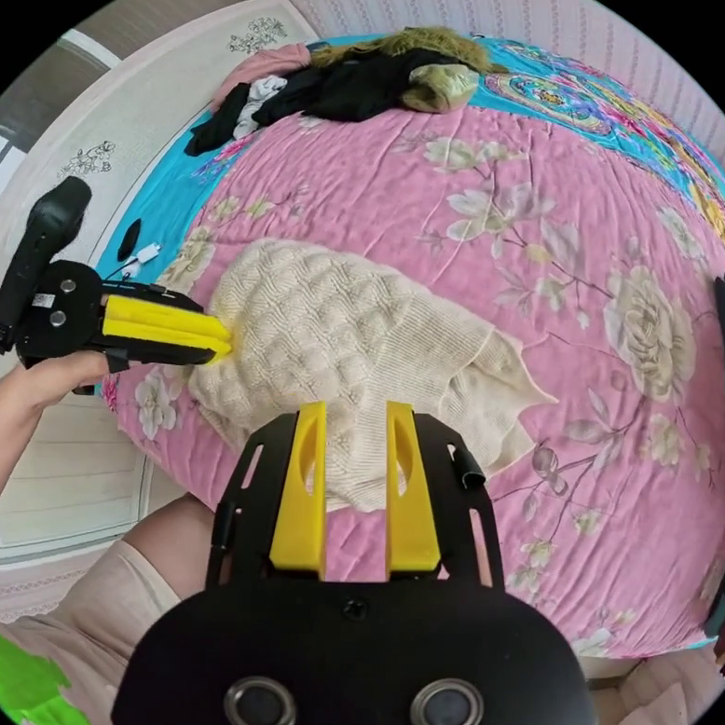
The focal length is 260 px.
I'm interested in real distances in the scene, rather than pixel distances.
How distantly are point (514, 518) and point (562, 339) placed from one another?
205 mm

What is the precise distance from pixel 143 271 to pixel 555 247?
80.6 cm

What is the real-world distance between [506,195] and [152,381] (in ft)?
2.049

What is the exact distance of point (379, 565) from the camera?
0.744ft

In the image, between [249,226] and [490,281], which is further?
[249,226]

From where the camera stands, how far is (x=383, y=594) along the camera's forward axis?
0.040 meters

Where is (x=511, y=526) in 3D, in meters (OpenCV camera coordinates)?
(0.158, 0.163, 0.208)

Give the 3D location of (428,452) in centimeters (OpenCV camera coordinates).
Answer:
(2.3, 3.0, 8.4)

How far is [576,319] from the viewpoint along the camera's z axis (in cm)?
25.6

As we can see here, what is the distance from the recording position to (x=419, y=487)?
0.072m

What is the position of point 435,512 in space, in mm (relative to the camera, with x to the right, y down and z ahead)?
(21, 42, 64)

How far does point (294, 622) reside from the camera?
0.033 metres

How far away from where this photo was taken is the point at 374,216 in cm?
33.4

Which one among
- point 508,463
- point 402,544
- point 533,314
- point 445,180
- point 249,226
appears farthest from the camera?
point 249,226

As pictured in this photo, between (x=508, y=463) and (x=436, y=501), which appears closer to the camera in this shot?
(x=436, y=501)

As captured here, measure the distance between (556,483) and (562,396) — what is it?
0.092m

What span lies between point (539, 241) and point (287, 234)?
35.4cm

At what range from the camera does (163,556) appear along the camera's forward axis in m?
0.258

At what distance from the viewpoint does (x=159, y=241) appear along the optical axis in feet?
1.637

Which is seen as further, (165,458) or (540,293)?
(165,458)

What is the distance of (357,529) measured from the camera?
242 millimetres

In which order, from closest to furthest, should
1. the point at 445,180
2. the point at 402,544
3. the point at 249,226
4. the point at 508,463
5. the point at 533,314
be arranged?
the point at 402,544 < the point at 508,463 < the point at 533,314 < the point at 445,180 < the point at 249,226

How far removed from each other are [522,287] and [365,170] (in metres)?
0.299
